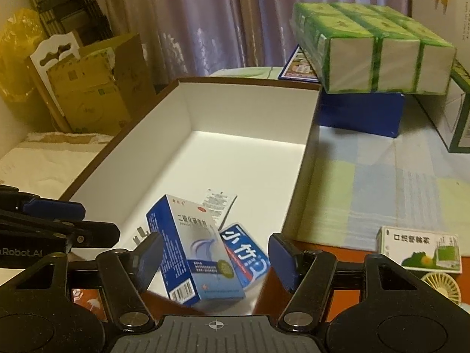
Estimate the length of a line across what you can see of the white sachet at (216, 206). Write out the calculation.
Physical size ≈ 4.3 cm
Edge pixels: (203, 200), (229, 213)
Apparent size = √((229 - 203)² + (213 - 200)²) = 29 px
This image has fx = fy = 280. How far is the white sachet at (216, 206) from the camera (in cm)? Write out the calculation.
Depth = focal length · physical size / apparent size = 280 · 4.3 / 29 = 41.5 cm
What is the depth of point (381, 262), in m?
0.076
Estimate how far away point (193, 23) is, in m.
1.470
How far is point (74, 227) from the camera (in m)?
0.159
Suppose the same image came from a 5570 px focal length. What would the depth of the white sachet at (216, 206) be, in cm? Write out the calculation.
Depth = focal length · physical size / apparent size = 5570 · 4.3 / 29 = 825.9 cm
